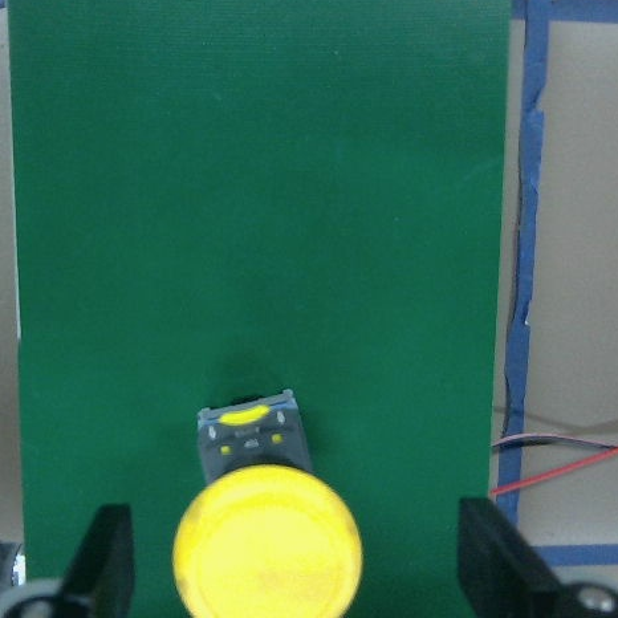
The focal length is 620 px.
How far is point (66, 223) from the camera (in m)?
0.19
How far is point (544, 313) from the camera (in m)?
0.27
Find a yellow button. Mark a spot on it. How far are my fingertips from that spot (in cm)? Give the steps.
Where the fingertips would meet: pixel (292, 521), depth ≈ 16.0 cm
Yellow button: pixel (265, 545), depth ≈ 14.9 cm
Ahead = object depth − fingertip depth = 14.9 − 16.0 = -1.1 cm
Right of the fingertips ≈ -0.7 cm
Down from the fingertips ≈ 0.2 cm
Straight-line distance = √(ahead² + right² + down²) = √((-1.1)² + (-0.7)² + 0.2²) = 1.3 cm
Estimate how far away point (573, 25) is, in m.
0.25
